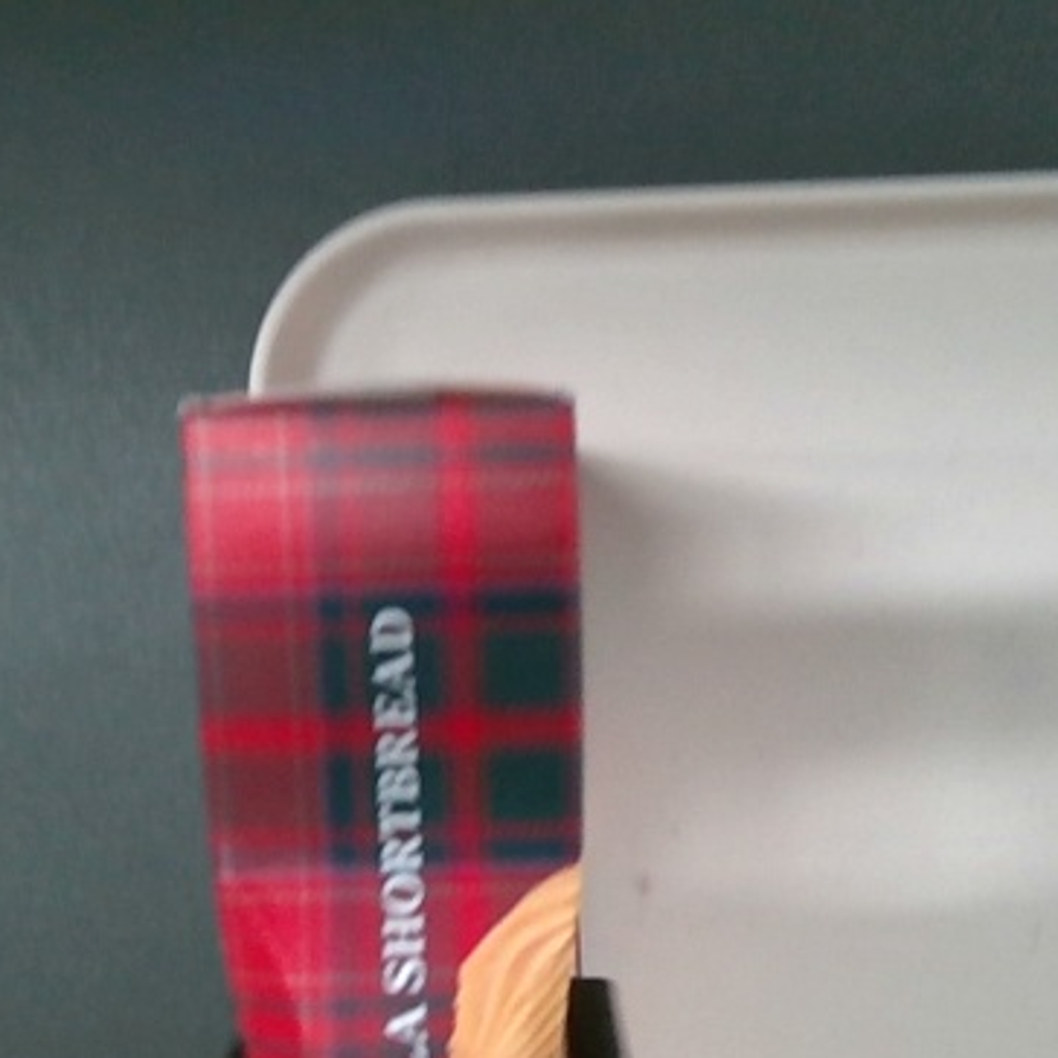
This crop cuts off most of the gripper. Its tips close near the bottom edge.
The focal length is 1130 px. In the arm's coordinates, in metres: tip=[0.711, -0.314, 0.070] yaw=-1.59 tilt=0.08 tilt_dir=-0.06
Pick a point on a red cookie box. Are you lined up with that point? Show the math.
Red cookie box: pixel (388, 821)
Where the gripper would land: (427, 1024)
Offset right in the picture ≈ 0.000 m
Offset up in the picture ≈ 0.040 m
Picture right, in the arm's axes = (cos(yaw), sin(yaw)) = (cos(-1.59), sin(-1.59)) = (-0.019, -1.000)
Picture up, in the arm's axes = (-sin(yaw), cos(yaw)) = (1.000, -0.019)
Move = offset right × picture right + offset up × picture up = 0.000 × (-0.019, -1.000) + 0.040 × (1.000, -0.019) = (0.040, -0.001) m
Target = tip + move = (0.711, -0.314) + (0.040, -0.001) = (0.751, -0.315) m
Distance to move = √(0.040² + (-0.001)²) = 0.040 m
Lined up (within 0.02 m)? 0.040 ≥ 0.02, so no
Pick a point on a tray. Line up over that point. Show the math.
Tray: pixel (1027, 678)
Where the gripper would land: (427, 1024)
Offset right in the picture ≈ 0.113 m
Offset up in the picture ≈ 0.043 m
Picture right, in the arm's axes = (cos(yaw), sin(yaw)) = (cos(-1.59), sin(-1.59)) = (-0.019, -1.000)
Picture up, in the arm's axes = (-sin(yaw), cos(yaw)) = (1.000, -0.019)
Move = offset right × picture right + offset up × picture up = 0.113 × (-0.019, -1.000) + 0.043 × (1.000, -0.019) = (0.041, -0.114) m
Target = tip + move = (0.711, -0.314) + (0.041, -0.114) = (0.752, -0.428) m
Distance to move = √(0.041² + (-0.114)²) = 0.121 m
Already lined up (within 0.02 m)? 0.121 ≥ 0.02, so no
